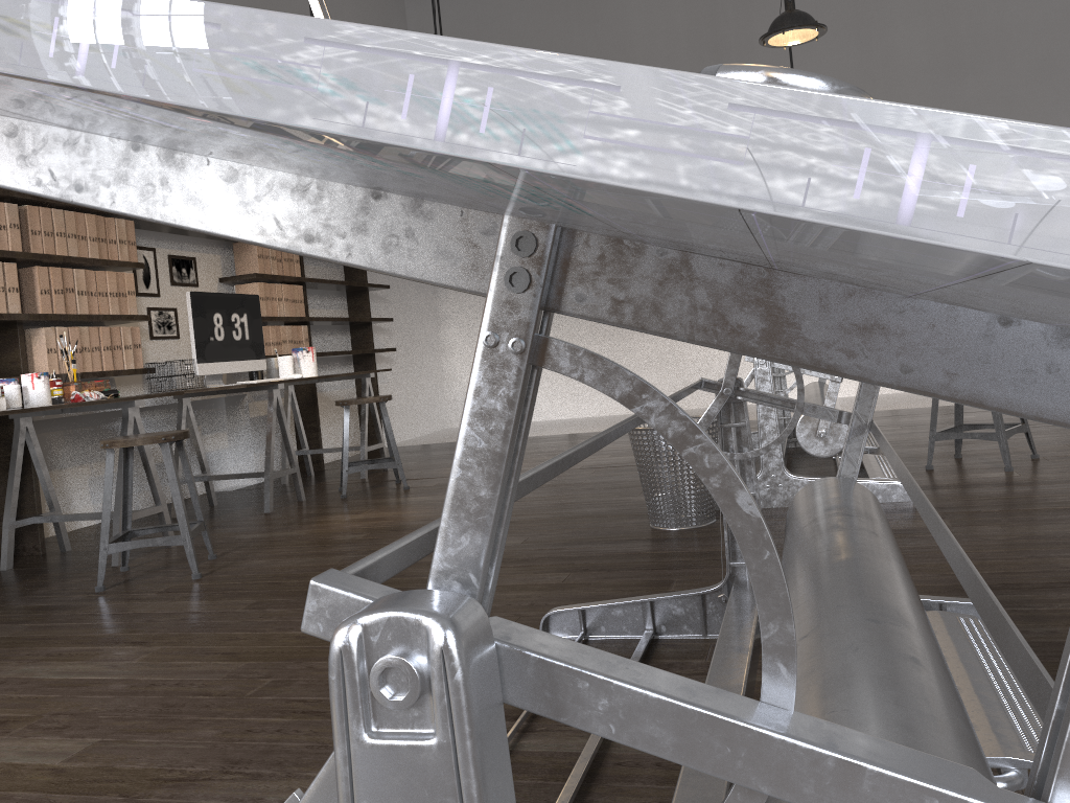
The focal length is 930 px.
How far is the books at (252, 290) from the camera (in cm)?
590.0
